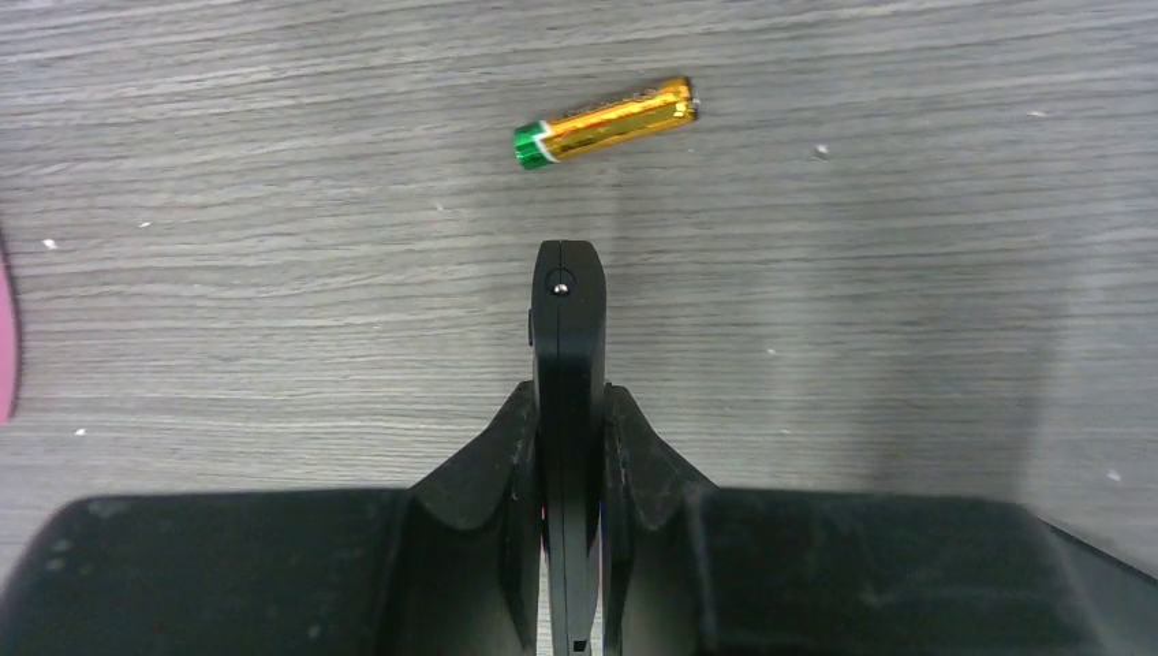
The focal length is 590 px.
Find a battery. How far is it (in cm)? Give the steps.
Location: (552, 140)
Edges: (514, 153), (694, 96)
Size in pixels = √((694 - 514)² + (153 - 96)²) = 189 px
Physical size ≈ 4.3 cm
Distance from the camera = focal length × physical size / size in pixels = 590 × 4.3 / 189 = 13.4 cm
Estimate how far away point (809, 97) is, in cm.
13.3
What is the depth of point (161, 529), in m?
0.033
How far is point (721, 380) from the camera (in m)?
0.165
